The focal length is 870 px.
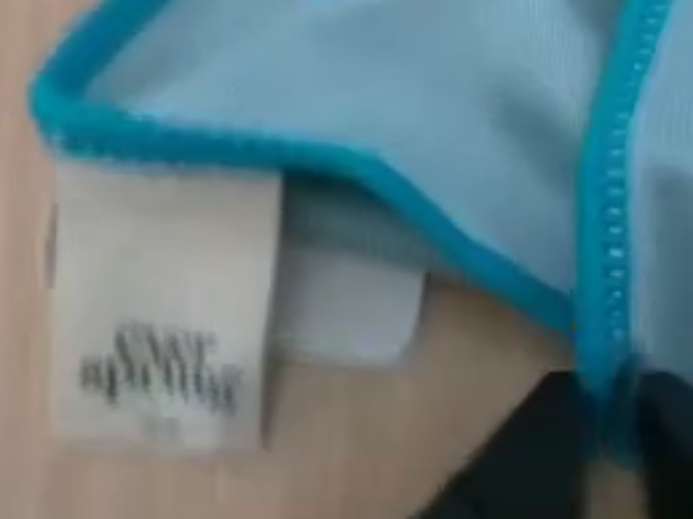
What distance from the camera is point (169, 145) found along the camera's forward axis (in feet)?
0.36

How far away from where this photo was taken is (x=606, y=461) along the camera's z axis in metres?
0.11

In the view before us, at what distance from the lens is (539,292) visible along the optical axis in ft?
0.35

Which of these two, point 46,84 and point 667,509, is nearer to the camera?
point 667,509

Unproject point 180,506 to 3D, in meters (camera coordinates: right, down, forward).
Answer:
(-0.019, 0.029, 0.109)

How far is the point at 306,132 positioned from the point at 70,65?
0.03m

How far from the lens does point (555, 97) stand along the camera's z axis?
0.11 metres

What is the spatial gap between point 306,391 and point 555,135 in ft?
0.15

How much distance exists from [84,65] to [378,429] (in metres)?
0.06

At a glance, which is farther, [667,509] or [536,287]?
[536,287]

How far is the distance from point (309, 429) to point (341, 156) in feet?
0.11

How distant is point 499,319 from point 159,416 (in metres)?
0.04

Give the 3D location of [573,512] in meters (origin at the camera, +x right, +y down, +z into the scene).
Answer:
(0.019, 0.021, 0.070)

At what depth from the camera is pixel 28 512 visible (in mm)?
110

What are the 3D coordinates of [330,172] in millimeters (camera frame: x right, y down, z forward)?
(-1, -11, 108)

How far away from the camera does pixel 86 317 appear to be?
0.11 meters

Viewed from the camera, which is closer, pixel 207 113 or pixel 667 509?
pixel 667 509

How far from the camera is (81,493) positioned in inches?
4.34

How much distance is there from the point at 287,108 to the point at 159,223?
0.02 meters

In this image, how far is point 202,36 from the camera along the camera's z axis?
125 millimetres

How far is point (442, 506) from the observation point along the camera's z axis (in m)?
0.07
